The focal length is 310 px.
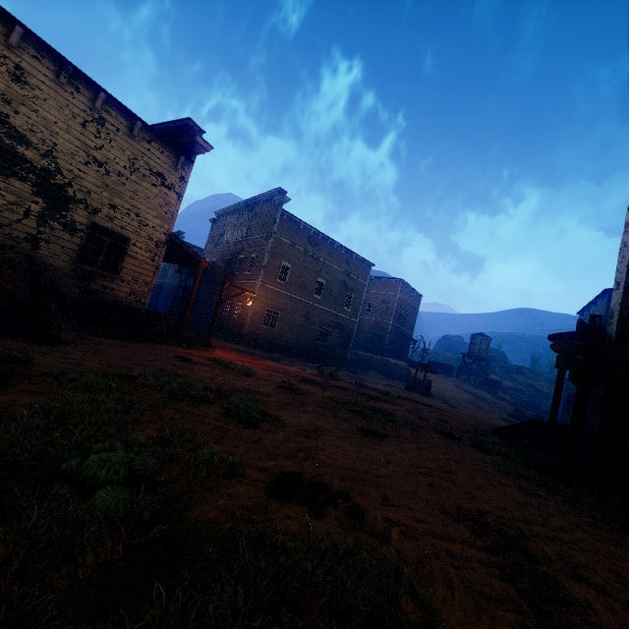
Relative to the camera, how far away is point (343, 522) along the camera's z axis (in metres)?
2.59

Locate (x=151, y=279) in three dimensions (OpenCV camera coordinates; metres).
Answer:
(-6.27, -1.35, 12.12)

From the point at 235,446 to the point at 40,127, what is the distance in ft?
34.9

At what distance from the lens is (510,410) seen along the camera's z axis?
30.5 metres

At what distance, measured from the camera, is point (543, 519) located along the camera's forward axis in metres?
3.62

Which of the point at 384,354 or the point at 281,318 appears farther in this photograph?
the point at 384,354

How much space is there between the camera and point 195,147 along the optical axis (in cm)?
1252

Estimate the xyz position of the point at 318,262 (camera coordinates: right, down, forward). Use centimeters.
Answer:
(39, -459, 2795)

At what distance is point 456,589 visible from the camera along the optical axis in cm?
204

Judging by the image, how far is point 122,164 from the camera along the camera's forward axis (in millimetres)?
10523

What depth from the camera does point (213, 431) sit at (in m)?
3.90

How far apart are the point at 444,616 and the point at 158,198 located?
13434 millimetres

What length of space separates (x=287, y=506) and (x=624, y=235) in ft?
29.4

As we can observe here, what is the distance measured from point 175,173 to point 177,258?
13.4ft

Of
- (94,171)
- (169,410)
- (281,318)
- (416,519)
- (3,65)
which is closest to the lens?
(416,519)

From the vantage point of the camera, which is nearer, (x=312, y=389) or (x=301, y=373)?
(x=312, y=389)

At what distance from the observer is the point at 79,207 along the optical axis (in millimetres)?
9719

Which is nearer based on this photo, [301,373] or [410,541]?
[410,541]

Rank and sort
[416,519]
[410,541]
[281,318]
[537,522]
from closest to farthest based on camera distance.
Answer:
[410,541] → [416,519] → [537,522] → [281,318]

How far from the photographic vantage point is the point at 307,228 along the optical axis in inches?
1053

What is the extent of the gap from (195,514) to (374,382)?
21.7 m

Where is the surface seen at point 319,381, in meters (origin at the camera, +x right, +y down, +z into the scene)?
(0.23, 2.82, 13.18)

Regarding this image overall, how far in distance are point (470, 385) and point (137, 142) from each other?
134 feet
